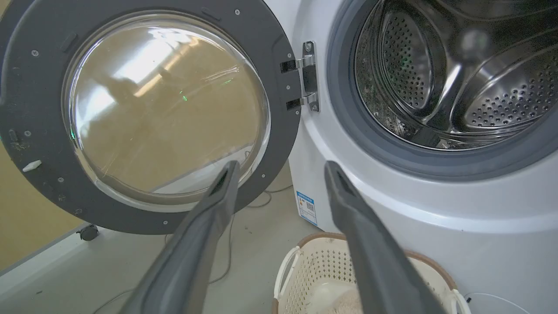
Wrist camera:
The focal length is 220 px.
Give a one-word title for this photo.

Laundry

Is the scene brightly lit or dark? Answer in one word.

Bright

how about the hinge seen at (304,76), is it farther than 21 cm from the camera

yes

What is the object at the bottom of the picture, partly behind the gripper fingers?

It is a pale basket with small holes in its side and a brown rim.

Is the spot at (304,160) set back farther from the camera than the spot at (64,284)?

no

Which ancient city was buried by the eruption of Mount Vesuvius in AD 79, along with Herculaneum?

Pompeii was buried by the eruption along with Herculaneum.

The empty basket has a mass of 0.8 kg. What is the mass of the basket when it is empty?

The empty basket has a mass of 0.8 kg.

